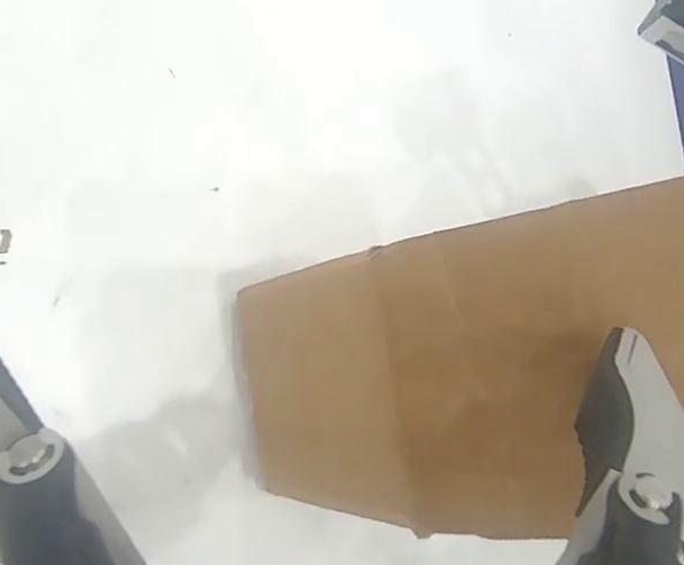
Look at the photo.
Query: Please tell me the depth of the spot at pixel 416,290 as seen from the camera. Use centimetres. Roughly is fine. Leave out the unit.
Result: 15
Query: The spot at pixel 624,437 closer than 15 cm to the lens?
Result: yes
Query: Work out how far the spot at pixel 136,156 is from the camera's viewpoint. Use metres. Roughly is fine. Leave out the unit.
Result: 0.20
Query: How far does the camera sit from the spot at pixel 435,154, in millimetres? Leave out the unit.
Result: 296
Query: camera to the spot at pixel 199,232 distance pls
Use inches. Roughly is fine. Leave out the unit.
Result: 8
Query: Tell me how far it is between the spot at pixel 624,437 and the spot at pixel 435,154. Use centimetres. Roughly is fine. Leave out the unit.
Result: 22
